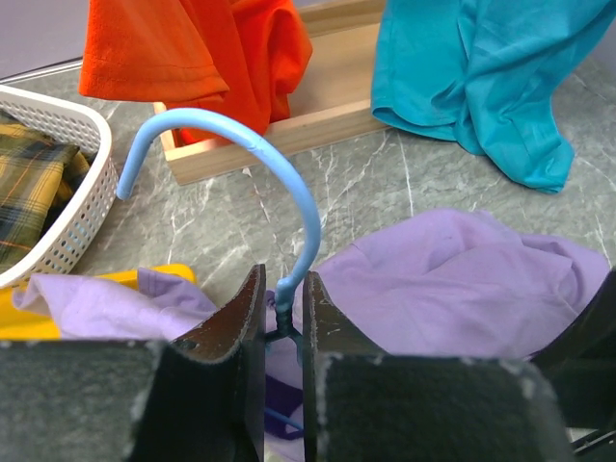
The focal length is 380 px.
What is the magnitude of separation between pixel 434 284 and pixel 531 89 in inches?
10.87

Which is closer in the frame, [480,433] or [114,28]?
[480,433]

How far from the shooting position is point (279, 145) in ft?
1.60

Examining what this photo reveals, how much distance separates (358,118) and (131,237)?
0.32 m

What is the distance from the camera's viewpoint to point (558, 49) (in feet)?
1.31

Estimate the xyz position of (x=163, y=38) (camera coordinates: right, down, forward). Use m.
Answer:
(-0.075, -0.100, 0.195)

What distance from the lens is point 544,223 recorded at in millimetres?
466

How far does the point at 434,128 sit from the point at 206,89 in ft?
1.17

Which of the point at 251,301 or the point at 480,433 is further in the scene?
the point at 251,301

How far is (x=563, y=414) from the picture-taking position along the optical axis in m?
0.19

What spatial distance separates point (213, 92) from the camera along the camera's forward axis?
0.25 metres

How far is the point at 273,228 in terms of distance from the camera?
459 mm

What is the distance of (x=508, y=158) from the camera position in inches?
18.49

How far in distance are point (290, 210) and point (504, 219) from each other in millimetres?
267

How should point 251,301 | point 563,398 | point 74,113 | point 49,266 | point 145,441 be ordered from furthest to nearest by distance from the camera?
point 74,113, point 49,266, point 563,398, point 251,301, point 145,441

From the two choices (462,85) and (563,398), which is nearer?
(563,398)

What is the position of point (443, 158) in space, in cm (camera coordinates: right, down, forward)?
(18.5, -9.9, 51.3)

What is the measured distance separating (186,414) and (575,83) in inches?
29.42

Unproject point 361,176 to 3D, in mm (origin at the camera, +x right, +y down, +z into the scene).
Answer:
(70, -72, 497)

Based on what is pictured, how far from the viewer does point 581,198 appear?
48.6 centimetres

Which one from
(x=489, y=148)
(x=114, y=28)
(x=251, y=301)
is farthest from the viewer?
(x=489, y=148)

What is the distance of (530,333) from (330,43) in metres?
0.51

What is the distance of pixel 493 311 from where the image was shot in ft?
1.17
